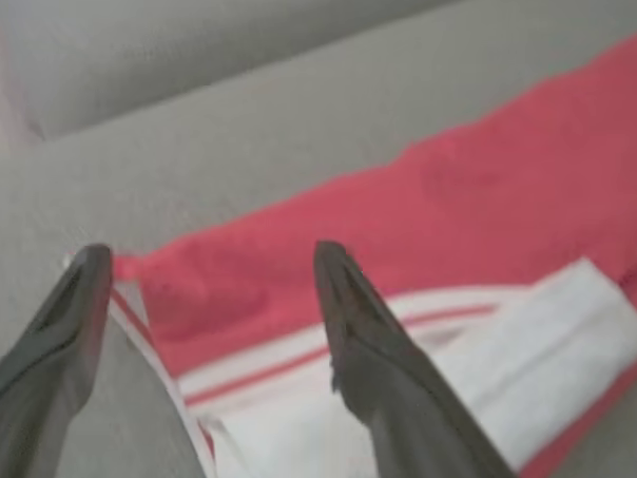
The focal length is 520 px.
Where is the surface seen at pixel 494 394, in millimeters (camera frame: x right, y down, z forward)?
(51, 46, 169)

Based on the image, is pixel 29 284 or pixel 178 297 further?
pixel 29 284

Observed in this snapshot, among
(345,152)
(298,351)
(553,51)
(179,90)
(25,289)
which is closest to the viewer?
(298,351)

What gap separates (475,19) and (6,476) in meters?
0.450

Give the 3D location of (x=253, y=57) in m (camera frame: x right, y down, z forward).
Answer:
(-0.063, -0.179, 0.497)

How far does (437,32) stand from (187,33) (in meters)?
0.220

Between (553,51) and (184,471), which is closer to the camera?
(184,471)

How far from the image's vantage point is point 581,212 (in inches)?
9.52

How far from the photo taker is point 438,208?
0.237 meters

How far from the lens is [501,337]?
17.9cm

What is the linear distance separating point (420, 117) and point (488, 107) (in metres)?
0.042

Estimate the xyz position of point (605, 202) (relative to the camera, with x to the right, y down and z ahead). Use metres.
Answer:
(0.122, -0.016, 0.248)

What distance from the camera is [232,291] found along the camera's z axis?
7.34 inches

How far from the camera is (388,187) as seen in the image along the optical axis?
242mm

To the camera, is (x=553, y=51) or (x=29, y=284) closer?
(x=29, y=284)

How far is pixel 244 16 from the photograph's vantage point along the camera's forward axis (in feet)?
1.601

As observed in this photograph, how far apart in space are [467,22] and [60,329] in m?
0.419

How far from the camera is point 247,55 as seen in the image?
1.618ft

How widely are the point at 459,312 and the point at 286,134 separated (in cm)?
15.4

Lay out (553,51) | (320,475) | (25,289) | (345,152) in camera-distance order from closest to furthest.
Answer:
1. (320,475)
2. (25,289)
3. (345,152)
4. (553,51)

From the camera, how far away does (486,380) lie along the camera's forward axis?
17.1cm

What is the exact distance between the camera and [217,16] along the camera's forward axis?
18.83 inches

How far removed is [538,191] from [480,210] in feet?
0.108
